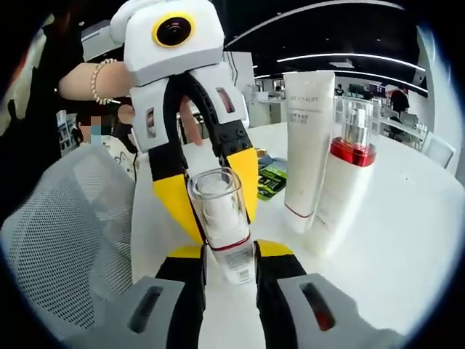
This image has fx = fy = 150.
Relative to the bottle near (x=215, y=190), which way is the white tube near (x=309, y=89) in the photo: right or left? Answer: right
With respect to the picture, does the white tube head down or up to reach the bottle? Answer: down
Would the gripper, opening to 5.9 cm, be wide enough for the bottle? Return a boolean. Answer: true
